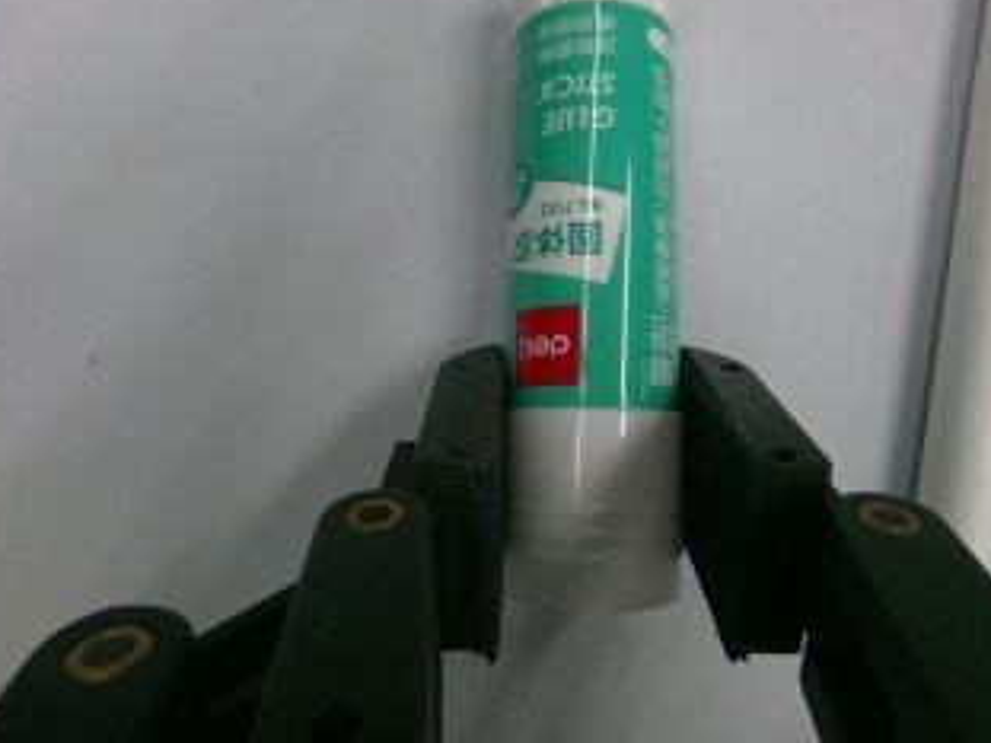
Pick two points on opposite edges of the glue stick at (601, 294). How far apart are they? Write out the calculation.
Real size: about 2.0 cm
Endpoints: (511, 294), (673, 294)
Apparent size = 673 - 511 = 162 px
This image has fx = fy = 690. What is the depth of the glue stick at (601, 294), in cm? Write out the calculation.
Distance = focal length * real size / apparent size = 690 * 2.0 / 162 = 8.5 cm
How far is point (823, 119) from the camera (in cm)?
12.8
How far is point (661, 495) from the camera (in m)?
0.083
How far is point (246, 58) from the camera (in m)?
0.119
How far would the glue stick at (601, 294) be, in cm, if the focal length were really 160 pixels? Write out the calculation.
Distance = focal length * real size / apparent size = 160 * 2.0 / 162 = 2.0 cm
